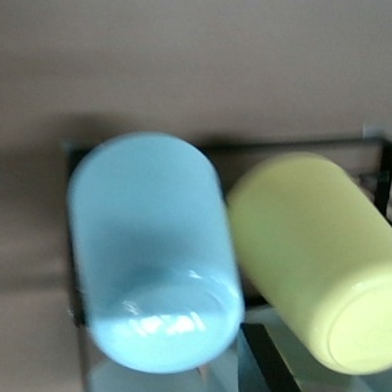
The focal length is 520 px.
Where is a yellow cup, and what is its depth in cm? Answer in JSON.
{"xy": [329, 262], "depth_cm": 21.4}
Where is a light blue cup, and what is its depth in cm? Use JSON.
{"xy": [149, 248], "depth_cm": 20.2}
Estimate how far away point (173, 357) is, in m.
0.198
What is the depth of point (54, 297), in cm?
37.3
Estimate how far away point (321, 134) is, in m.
0.364
